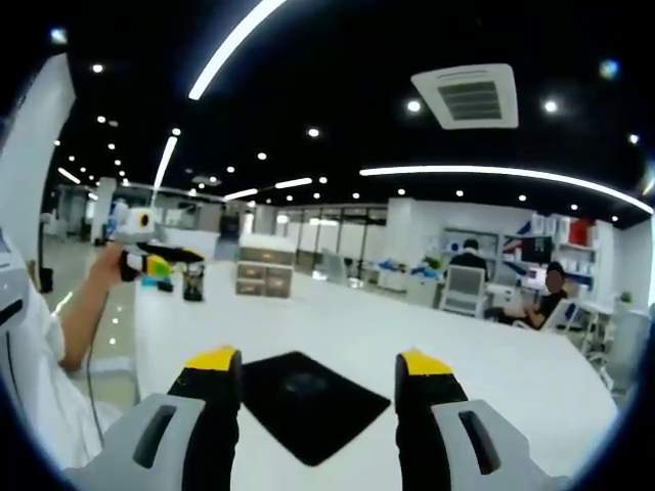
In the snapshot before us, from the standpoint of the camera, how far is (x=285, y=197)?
20.788 feet

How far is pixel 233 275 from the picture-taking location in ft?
3.916

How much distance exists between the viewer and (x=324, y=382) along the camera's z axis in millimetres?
359

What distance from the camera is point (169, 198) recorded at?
5800 mm

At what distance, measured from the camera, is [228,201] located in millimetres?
6125

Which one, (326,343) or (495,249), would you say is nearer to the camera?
(326,343)

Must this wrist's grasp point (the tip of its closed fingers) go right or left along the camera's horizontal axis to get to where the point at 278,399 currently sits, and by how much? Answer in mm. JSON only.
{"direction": "left", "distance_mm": 82}

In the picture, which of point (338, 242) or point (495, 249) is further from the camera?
point (338, 242)

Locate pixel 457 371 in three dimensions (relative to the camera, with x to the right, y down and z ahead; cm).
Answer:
(32.8, 28.7, 39.1)

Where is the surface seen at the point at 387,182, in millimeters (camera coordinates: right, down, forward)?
(1647, -1796, 5131)

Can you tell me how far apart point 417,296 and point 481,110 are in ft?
7.619

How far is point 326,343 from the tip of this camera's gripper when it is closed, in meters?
0.449

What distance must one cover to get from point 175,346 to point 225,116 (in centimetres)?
352.6

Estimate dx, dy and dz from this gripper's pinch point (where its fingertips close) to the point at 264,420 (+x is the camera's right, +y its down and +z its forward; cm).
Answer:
(-9.4, 18.4, 10.5)

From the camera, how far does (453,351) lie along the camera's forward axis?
0.504 meters

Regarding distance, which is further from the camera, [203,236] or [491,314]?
[491,314]

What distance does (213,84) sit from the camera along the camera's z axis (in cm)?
184.0

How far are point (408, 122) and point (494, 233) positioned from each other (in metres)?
3.175

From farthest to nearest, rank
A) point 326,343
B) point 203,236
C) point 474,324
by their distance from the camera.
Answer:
point 203,236 → point 474,324 → point 326,343

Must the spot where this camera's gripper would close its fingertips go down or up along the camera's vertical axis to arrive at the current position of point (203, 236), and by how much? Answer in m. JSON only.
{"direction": "up", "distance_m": 0.165}

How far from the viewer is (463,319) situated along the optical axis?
0.821 m

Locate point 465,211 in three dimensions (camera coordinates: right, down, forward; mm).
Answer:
(3412, -1007, 4308)

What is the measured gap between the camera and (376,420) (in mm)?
255

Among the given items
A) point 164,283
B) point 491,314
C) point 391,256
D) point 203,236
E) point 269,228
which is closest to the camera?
point 164,283

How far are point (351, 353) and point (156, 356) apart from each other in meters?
0.446

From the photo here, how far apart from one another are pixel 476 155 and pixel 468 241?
179.2cm

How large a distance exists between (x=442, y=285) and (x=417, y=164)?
7.810ft
